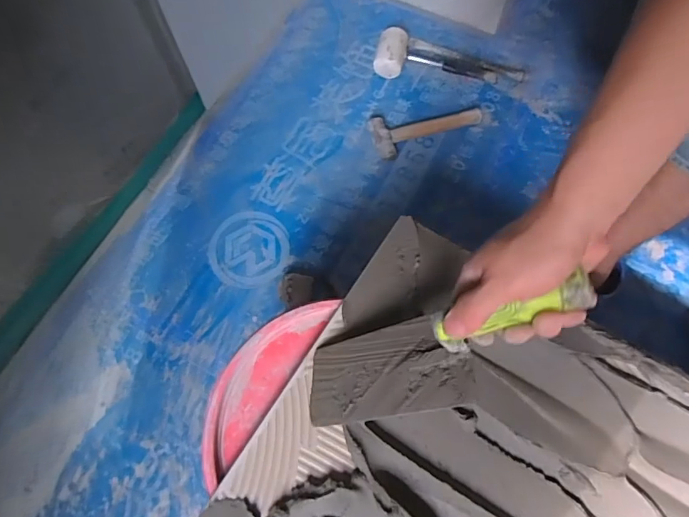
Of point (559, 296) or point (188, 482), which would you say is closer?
point (559, 296)

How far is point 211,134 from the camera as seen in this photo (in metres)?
1.051

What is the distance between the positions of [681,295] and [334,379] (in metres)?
0.792

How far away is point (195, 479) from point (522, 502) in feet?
1.890

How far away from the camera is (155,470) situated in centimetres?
80.5

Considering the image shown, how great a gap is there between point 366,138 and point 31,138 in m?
0.629

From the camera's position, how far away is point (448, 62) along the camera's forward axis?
109.0cm

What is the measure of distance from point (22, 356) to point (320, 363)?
2.236 ft

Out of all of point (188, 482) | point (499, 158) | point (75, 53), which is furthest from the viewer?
point (499, 158)

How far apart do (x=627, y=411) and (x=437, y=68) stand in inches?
34.08

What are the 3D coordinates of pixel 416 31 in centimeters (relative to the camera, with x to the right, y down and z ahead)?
(17.6, -55.7, 113.8)

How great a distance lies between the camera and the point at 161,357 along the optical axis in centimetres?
87.2

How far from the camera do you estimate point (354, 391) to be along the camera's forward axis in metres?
0.470

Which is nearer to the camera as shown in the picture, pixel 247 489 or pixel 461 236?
pixel 247 489

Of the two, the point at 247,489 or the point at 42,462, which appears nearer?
the point at 247,489

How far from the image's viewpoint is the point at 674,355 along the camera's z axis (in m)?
0.918

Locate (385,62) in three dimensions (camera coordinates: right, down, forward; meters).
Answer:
(0.092, -0.438, 1.036)

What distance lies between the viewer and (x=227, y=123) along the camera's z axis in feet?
3.464

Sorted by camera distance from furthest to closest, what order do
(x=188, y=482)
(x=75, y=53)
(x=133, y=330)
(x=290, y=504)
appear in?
(x=133, y=330) → (x=188, y=482) → (x=75, y=53) → (x=290, y=504)

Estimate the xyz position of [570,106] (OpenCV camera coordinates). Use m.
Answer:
(0.519, -0.347, 1.060)

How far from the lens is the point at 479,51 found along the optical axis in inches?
43.40

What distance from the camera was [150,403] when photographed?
0.844 meters

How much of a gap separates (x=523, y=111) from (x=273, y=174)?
59.0 cm
